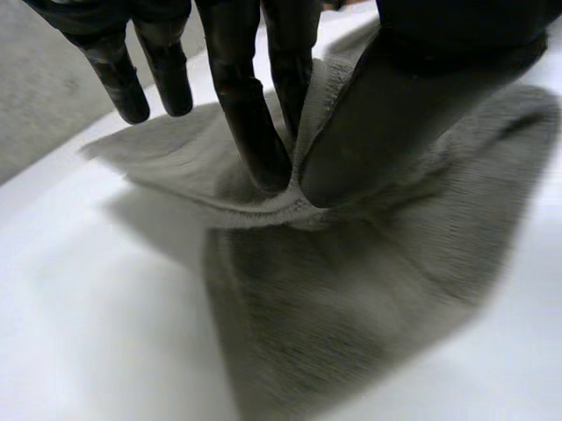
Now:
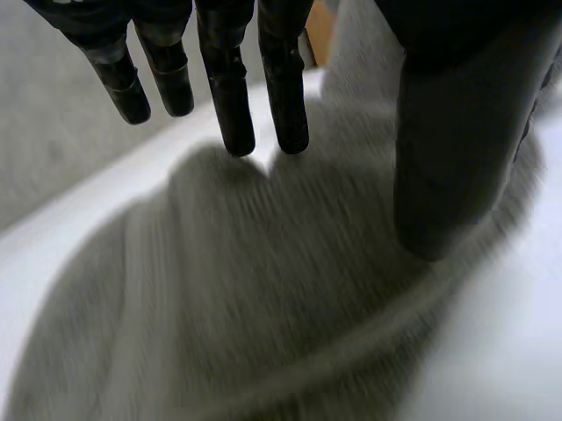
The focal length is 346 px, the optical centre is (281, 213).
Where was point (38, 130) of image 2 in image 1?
[54, 60]
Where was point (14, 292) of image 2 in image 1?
[75, 211]
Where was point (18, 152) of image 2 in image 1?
[36, 82]
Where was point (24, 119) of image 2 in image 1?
[40, 47]
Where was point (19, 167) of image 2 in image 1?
[39, 98]
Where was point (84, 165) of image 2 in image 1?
[101, 100]
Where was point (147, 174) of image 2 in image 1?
hidden
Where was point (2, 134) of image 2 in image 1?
[19, 62]
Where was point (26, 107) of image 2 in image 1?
[41, 34]
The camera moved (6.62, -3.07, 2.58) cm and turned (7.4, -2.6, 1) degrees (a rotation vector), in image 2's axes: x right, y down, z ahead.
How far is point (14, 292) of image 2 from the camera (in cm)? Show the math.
Match in image 1: (75, 211)
Lens distortion: small
With the camera's turn undone = (75, 211) rotated by (-7.4, 2.6, -1) degrees = (95, 259)
Parallax in x = 95 - 14 = 81 px
Pixels from centre = 95 - 281 = -186 px
Depth = (focal length * move right - pixels from centre * move ahead) / parallax = (346 * 6.62 - (-186) * 2.58) / 81 = (2290.52 - (-479.88)) / 81 = 2770.4 / 81 = 34.2 cm
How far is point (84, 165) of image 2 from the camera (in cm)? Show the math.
Match in image 1: (101, 100)
Lens distortion: small
With the camera's turn undone = (101, 100) rotated by (-7.4, 2.6, -1) degrees = (124, 152)
Parallax in x = 124 - 84 = 40 px
Pixels from centre = 124 - 281 = -157 px
Depth = (focal length * move right - pixels from centre * move ahead) / parallax = (346 * 6.62 - (-157) * 2.58) / 40 = (2290.52 - (-405.06)) / 40 = 2695.58 / 40 = 67.4 cm
